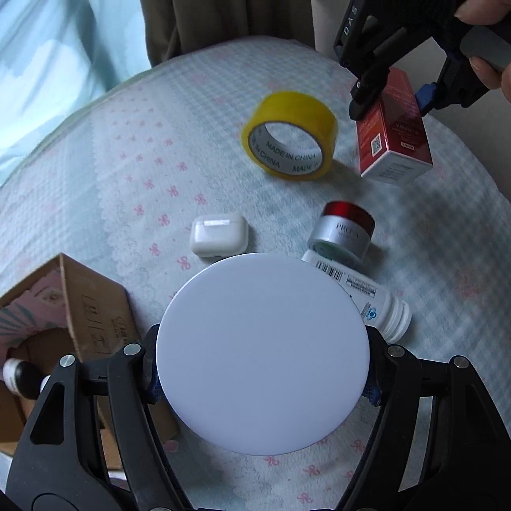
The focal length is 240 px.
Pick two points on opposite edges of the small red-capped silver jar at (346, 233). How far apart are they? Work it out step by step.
Real size ≈ 5.1 cm
Endpoints: (316, 221), (370, 243)
Size in the image = √((370 - 316)² + (243 - 221)²) = 58 px
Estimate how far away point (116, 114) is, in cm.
37.2
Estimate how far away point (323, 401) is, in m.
0.061
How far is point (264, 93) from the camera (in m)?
0.343
